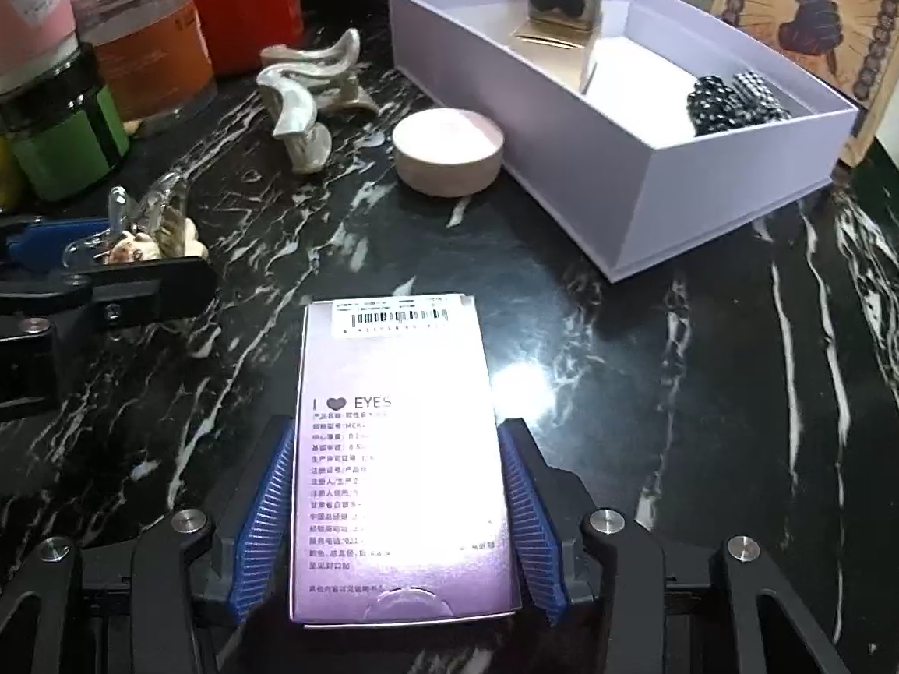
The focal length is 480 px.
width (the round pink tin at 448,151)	4.7 cm.
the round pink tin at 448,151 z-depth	19.4 cm.
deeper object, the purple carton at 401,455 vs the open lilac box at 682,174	The open lilac box.
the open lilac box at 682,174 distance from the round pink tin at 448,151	9.6 cm.
